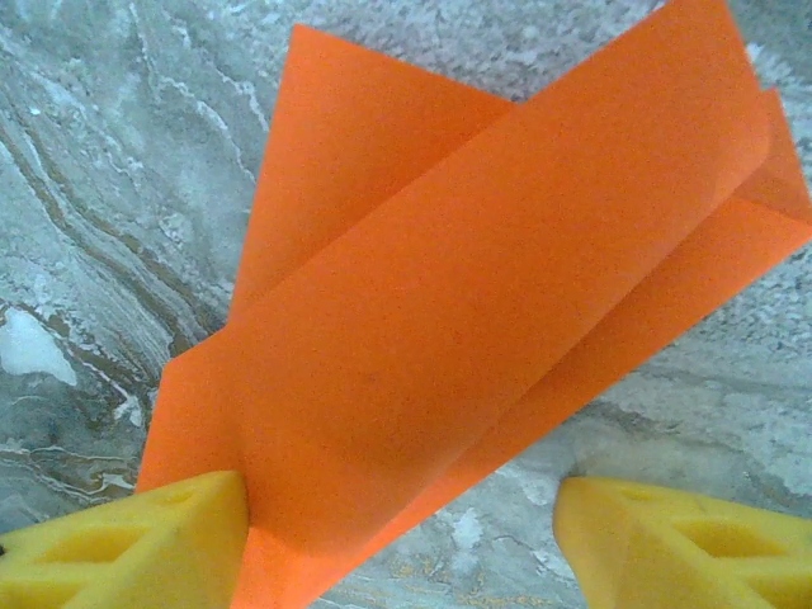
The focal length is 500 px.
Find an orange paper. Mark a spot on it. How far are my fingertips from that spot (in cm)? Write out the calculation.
Where the fingertips would meet: at (413, 492), depth ≈ 9.3 cm
Orange paper: at (466, 259), depth ≈ 7.1 cm
Ahead = object depth - fingertip depth = 7.1 - 9.3 = -2.2 cm
Right of the fingertips ≈ 0.7 cm
Down from the fingertips ≈ -4.2 cm
Total distance = √(ahead² + right² + down²) = √((-2.2)² + 0.7² + (-4.2)²) = 4.8 cm
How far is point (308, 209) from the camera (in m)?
0.081
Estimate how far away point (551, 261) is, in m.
0.068
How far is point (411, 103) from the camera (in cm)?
7.2
